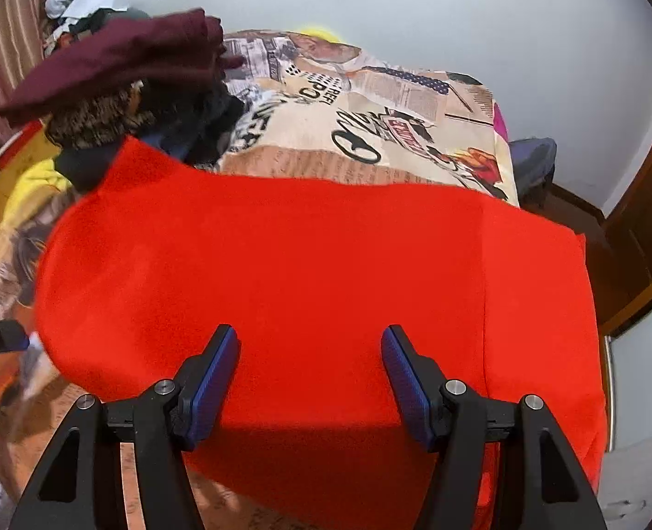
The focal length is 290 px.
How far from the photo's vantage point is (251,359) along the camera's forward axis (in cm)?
12.6

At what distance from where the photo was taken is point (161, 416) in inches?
2.29

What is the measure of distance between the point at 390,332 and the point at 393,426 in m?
0.041

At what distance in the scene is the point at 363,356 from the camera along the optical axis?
4.95 inches

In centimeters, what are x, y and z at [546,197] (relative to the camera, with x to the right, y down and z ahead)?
(126.1, -36.9, 122.7)

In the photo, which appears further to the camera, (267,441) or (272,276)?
(272,276)

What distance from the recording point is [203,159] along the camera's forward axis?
30.8cm

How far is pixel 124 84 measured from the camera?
18.7 cm

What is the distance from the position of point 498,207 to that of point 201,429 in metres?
0.223

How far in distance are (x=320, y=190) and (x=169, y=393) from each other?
0.588 ft

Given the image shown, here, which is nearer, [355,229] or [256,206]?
[355,229]

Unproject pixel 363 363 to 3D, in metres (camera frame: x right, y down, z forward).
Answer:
(0.017, 0.045, 0.123)

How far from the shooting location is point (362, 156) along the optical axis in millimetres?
261

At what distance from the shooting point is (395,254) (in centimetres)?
16.4

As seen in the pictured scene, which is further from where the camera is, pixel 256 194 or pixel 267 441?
pixel 256 194

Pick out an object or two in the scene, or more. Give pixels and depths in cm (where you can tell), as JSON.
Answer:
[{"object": "wooden door", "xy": [648, 232]}, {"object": "printed bed cover", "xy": [384, 107], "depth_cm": 48.1}, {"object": "red garment", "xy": [307, 268], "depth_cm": 16.3}]

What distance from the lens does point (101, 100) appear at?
0.195m

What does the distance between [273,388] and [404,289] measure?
0.083m
